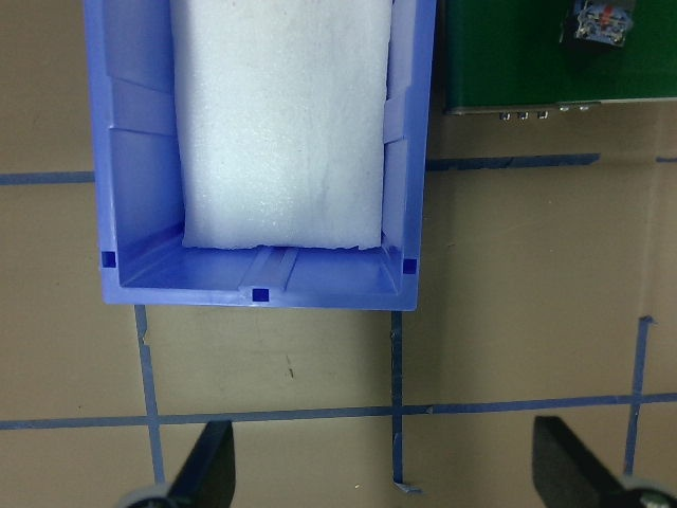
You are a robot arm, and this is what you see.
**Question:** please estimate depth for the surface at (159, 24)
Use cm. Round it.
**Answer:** 35 centimeters

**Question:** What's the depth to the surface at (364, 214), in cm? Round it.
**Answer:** 40 centimeters

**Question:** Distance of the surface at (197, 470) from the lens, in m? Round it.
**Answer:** 0.12 meters

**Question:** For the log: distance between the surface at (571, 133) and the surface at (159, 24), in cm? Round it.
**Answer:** 35 centimeters

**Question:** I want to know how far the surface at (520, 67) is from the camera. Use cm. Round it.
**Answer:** 35 centimeters

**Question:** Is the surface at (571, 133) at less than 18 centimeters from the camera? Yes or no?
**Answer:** no

